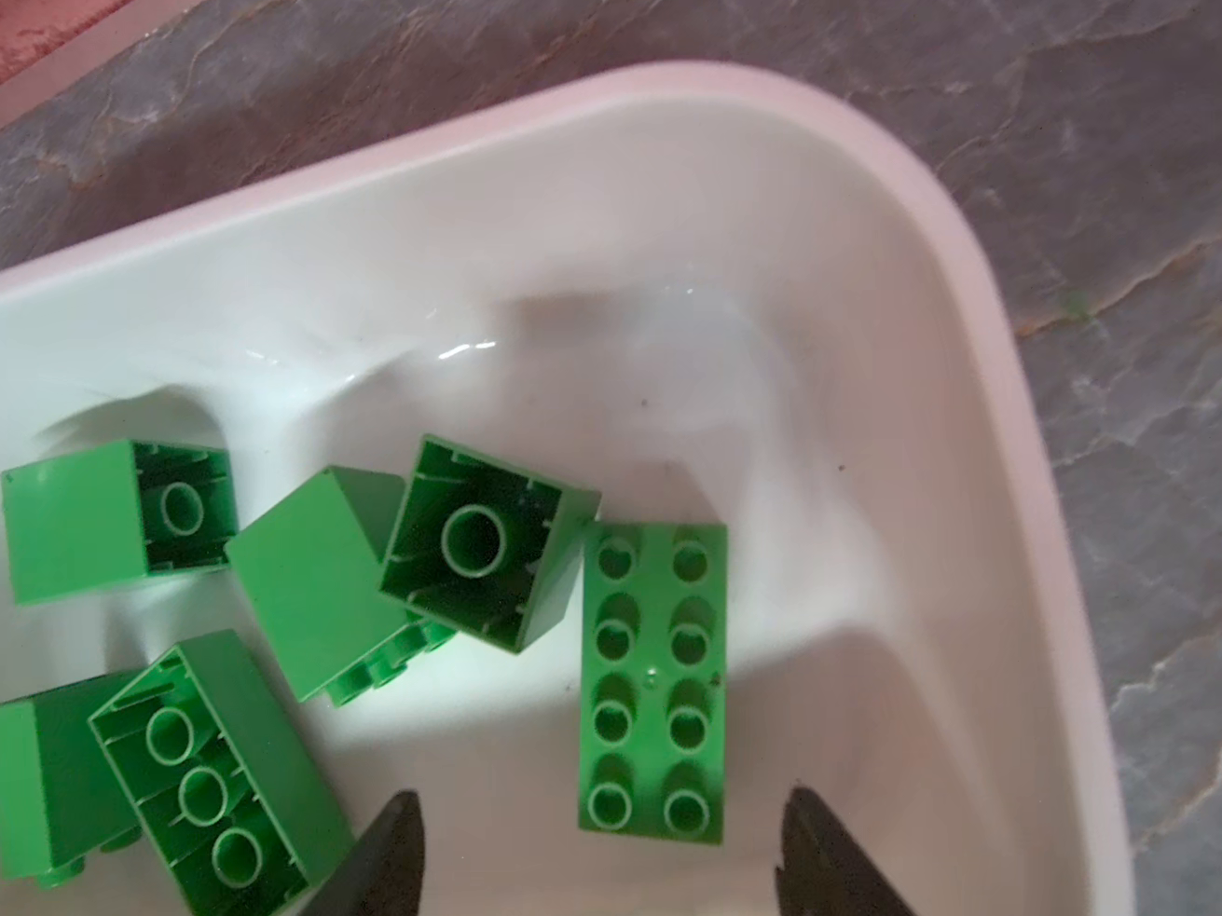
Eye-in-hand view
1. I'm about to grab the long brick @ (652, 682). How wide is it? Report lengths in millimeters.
The estimated width of the long brick @ (652, 682) is 31 millimeters.
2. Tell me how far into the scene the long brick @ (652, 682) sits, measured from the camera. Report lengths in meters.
From where the picture was taken, the long brick @ (652, 682) is about 0.135 meters away.
